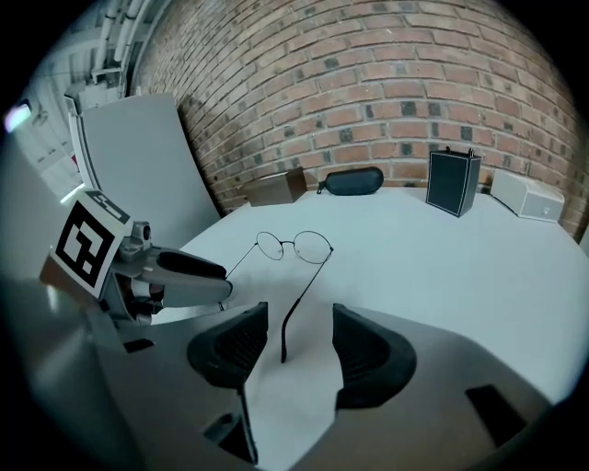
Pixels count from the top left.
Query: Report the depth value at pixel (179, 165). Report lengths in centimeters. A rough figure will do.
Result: Around 54 cm
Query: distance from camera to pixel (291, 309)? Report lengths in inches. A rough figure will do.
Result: Around 6 in
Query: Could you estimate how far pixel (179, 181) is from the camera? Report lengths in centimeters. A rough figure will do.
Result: Around 56 cm
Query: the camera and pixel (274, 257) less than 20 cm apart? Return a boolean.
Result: False
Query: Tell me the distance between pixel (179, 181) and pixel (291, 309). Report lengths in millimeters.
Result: Around 807 mm
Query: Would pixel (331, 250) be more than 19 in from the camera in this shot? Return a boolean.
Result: False
